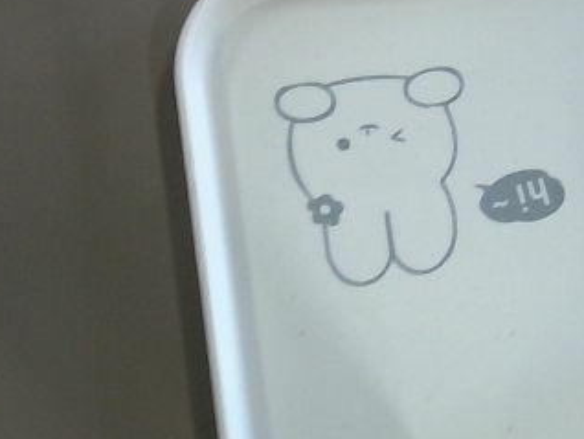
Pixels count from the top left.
(1) Need depth of the surface at (294, 405) from the camera. Use inches. Just the number.
Solution: 8.9
(2) Under 20 inches from the camera, the surface at (559, 263)? (Y/N)
Solution: Y.
(3) Tell me the distance between the camera and the surface at (92, 423). Use inches. Just the number.
Solution: 8.6
(4) How much distance separates the camera from the surface at (553, 302) in inches? Just the number.
Solution: 9.4
(5) How far is it from the surface at (223, 210) over to the surface at (294, 405) in inches? Just the number.
Solution: 2.2
(6) Tell me how far it is between the surface at (92, 423) and the surface at (480, 13). Use inches. Just the number.
Solution: 6.1
(7) How far into the scene is the surface at (480, 13), counting from the camera in inches? Just the number.
Solution: 9.7
(8) Depth estimate for the surface at (223, 210), please. Use inches. Just the number.
Solution: 9.0
